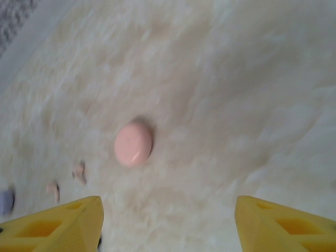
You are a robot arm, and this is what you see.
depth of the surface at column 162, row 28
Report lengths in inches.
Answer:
I'd estimate 10.1 inches.
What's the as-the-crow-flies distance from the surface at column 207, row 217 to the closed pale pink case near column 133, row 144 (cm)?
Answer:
About 10.3 centimeters apart.
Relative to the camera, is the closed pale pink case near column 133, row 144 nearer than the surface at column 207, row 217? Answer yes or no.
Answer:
no
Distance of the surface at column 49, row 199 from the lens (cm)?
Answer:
Its depth is about 33.7 centimeters.
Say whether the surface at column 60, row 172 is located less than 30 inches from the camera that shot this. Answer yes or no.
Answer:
yes
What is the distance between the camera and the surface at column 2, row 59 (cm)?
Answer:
Depth: 53.6 centimeters.
